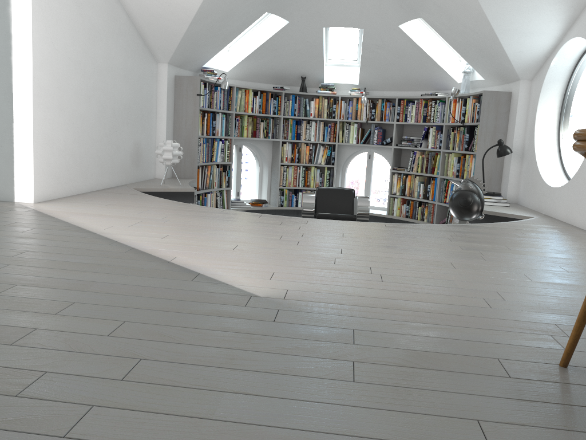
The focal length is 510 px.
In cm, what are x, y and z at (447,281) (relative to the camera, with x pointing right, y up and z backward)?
(77, -38, -251)

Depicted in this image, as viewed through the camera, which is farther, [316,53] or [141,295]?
[316,53]

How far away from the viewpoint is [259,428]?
45.7 inches

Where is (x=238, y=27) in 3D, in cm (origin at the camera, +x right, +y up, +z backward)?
(-71, 230, -659)

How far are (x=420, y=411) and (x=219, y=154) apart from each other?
21.3ft

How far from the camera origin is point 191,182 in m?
6.67

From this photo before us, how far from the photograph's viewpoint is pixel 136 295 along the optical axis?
6.64ft

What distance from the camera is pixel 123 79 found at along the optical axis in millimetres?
5534

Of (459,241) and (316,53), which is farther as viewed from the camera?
(316,53)

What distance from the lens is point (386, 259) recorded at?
2.89 metres

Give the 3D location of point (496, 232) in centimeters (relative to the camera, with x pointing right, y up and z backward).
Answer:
(161, -22, -400)

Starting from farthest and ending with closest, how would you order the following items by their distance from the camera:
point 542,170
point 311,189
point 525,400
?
point 311,189, point 542,170, point 525,400

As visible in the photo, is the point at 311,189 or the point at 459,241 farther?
the point at 311,189

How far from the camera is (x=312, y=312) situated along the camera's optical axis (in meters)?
1.95

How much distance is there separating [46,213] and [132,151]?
2.32 meters

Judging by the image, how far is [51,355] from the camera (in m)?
1.46

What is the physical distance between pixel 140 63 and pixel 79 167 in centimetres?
178

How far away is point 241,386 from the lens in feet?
4.42

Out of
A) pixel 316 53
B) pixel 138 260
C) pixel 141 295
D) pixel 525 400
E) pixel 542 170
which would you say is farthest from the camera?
pixel 316 53

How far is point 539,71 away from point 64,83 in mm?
5019

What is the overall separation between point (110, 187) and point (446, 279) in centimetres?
399

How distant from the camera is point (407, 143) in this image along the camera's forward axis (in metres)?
7.93

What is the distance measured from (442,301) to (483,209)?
3.04 metres
